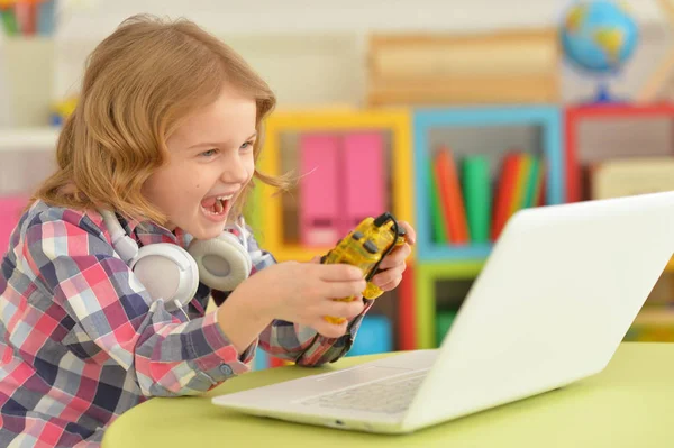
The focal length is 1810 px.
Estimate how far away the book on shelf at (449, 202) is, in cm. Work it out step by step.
Edge pixels: (440, 148), (460, 245)
Real span ≈ 28.2 cm
Apparent span = √((460 - 440)² + (245 - 148)²) = 99 px
Depth = focal length · real span / apparent span = 1810 · 28.2 / 99 = 515.6 cm
